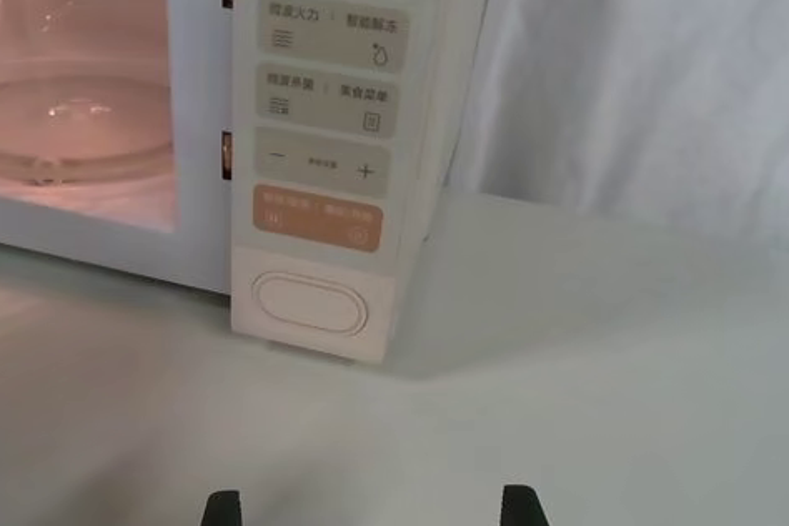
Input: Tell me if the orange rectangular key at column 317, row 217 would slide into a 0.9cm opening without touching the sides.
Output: no
